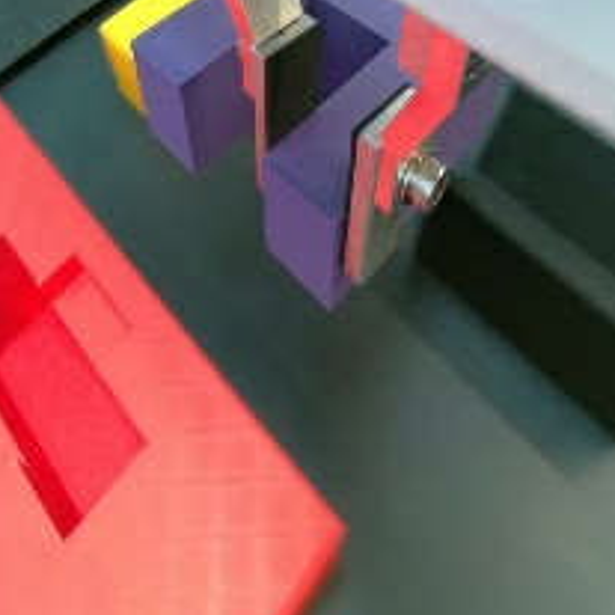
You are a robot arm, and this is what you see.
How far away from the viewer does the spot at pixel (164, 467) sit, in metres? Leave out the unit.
0.155

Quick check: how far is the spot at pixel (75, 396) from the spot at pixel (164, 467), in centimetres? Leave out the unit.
8.6

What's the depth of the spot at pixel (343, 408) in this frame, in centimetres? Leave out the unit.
22.0

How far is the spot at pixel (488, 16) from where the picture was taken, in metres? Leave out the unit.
0.061

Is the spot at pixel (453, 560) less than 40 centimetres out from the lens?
Yes

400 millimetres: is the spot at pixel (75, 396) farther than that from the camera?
No

